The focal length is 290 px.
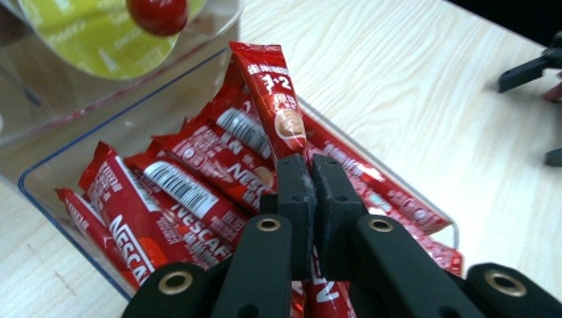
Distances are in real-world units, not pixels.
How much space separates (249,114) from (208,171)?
3.8cm

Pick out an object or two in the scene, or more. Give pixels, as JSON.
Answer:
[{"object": "clear tray", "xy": [62, 204]}]

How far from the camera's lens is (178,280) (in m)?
0.059

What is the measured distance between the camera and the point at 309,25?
333 millimetres

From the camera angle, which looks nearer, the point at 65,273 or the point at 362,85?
the point at 65,273

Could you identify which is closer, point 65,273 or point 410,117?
point 65,273

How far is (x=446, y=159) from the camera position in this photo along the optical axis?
0.827 feet

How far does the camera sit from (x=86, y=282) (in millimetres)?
164

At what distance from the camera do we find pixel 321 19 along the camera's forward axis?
1.130 ft

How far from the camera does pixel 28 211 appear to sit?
18.0cm

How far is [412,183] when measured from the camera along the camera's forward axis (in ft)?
0.764

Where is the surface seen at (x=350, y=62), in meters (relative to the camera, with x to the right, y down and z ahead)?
(0.074, -0.103, 0.306)

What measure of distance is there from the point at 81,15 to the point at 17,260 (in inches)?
6.19

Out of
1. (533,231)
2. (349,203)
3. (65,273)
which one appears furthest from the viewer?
(533,231)

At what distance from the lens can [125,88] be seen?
11.0 centimetres

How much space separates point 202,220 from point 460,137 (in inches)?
9.99

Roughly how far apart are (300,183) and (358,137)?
0.585 feet

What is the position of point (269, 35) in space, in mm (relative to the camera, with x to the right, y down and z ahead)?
(-13, -136, 314)
